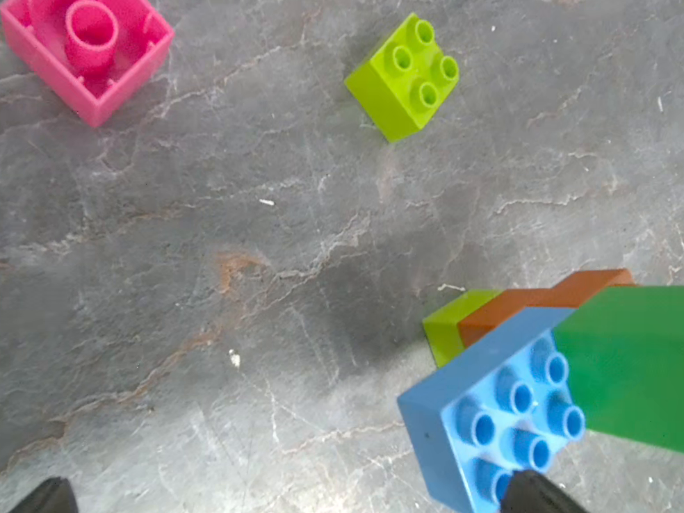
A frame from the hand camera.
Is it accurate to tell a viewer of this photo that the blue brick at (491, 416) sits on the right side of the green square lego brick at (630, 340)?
no
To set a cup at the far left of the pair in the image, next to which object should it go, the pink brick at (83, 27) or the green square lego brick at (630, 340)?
the pink brick
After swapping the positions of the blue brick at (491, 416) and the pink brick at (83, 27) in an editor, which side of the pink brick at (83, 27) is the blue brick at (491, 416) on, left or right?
left
